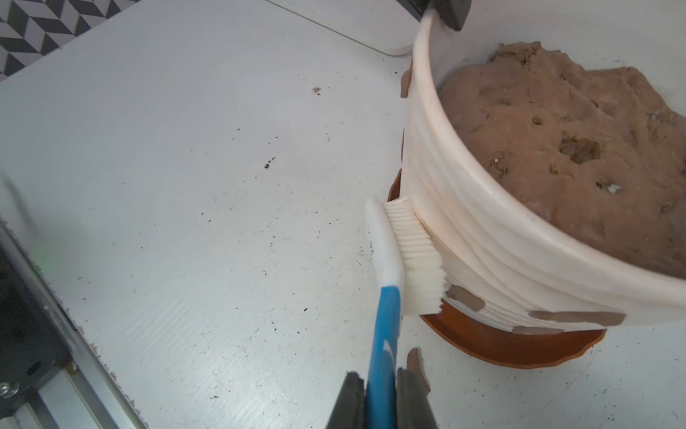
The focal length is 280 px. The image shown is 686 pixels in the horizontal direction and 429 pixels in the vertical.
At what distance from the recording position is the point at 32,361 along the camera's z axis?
23.5 cm

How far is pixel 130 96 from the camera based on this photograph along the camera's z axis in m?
0.360

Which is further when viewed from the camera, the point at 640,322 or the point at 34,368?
the point at 34,368

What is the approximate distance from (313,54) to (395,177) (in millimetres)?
200

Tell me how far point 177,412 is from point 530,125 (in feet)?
1.019

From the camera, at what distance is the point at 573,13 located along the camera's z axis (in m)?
0.174

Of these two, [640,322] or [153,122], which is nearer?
[640,322]

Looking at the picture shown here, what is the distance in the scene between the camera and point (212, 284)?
262 mm

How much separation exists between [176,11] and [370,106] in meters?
0.324

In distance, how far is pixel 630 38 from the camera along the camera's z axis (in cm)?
16.7

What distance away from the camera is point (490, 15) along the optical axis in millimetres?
173

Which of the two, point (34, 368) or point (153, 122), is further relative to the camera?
point (153, 122)

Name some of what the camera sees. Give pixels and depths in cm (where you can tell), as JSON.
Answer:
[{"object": "loose brown flake", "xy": [415, 365]}, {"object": "brush", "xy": [385, 258], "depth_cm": 11.5}, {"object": "orange saucer", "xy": [509, 348], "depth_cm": 20.5}, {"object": "pot", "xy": [485, 235], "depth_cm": 9.9}]

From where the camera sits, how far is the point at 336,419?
0.225ft

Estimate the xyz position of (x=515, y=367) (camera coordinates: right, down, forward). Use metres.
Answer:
(0.129, 0.106, 0.200)

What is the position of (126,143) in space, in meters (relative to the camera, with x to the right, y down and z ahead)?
(-0.241, -0.074, 0.331)

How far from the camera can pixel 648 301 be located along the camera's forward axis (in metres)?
0.075

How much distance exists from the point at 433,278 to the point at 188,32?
460mm
